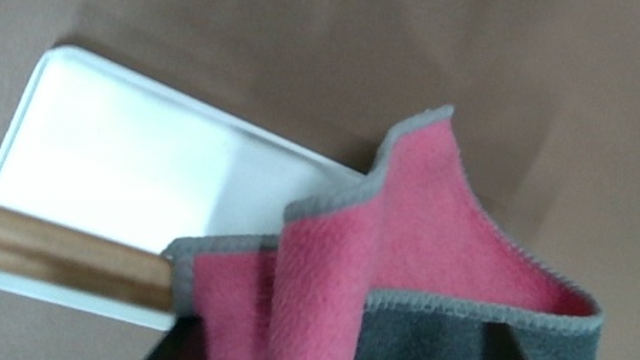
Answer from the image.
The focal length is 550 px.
To make more packing room between the gripper and the wooden stick at (33, 245), which direction should the wooden stick at (33, 245) be pushed, as seen from the camera, right or left? Format: JSON
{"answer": "left"}
Hit the wooden stick at (33, 245) sideways toward the farthest side edge of the frame. Which way is that, left or right? Format: JSON
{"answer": "right"}
Suppose a camera move to centre the white tray at (132, 144) is too small. Which side of centre will the white tray at (132, 144) still be on, left or right? Format: JSON
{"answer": "left"}
